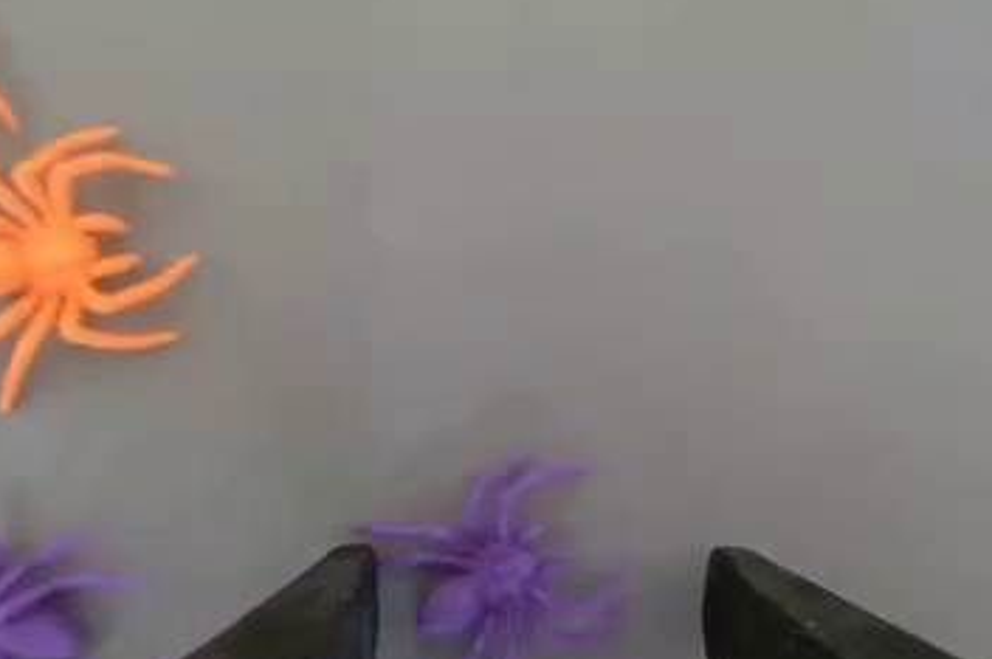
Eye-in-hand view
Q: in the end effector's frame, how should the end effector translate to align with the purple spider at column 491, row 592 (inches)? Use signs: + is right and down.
-0.3, 0.0
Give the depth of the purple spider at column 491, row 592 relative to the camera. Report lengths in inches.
4.3
